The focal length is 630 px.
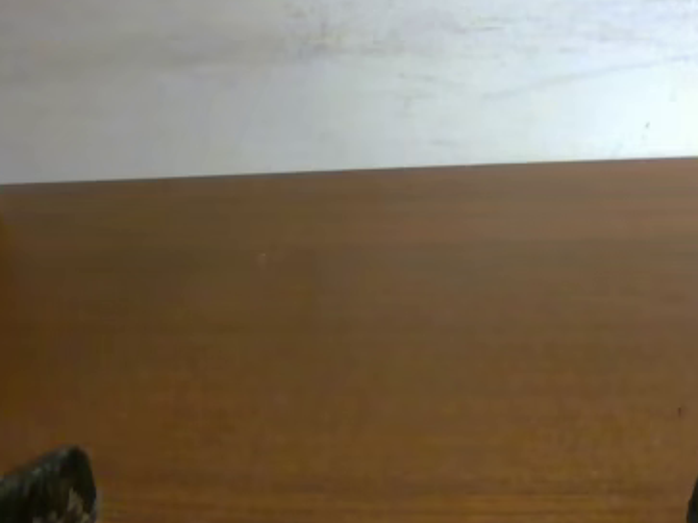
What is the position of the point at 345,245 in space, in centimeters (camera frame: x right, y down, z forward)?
(-0.2, -1.3, 52.1)

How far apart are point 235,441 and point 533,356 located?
0.179 metres

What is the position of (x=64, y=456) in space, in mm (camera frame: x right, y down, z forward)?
(-40, 28, 92)

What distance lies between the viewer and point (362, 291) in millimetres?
457

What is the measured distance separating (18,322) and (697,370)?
46.9cm

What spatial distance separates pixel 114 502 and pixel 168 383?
8.8 centimetres

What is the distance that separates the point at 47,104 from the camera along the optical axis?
68.4cm

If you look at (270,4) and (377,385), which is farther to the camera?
(270,4)

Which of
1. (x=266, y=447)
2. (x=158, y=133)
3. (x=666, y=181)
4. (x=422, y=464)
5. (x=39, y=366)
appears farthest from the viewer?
(x=158, y=133)

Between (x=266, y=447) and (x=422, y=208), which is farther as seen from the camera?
(x=422, y=208)

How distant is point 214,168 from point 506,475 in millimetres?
491

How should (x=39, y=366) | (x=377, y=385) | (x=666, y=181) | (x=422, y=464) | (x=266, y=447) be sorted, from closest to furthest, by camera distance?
1. (x=422, y=464)
2. (x=266, y=447)
3. (x=377, y=385)
4. (x=39, y=366)
5. (x=666, y=181)

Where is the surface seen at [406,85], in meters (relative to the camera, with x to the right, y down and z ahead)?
(0.056, -0.168, 0.596)

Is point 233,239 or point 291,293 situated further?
point 233,239

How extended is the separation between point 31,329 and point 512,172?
16.93 inches

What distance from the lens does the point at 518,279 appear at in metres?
0.440

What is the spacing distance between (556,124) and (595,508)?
1.333 feet

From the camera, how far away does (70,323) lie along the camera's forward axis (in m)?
0.475

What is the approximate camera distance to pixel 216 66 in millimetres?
624

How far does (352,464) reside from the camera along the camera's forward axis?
320mm

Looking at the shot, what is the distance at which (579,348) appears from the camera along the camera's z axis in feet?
1.205

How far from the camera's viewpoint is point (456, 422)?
13.10 inches

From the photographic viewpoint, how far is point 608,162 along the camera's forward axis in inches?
23.18
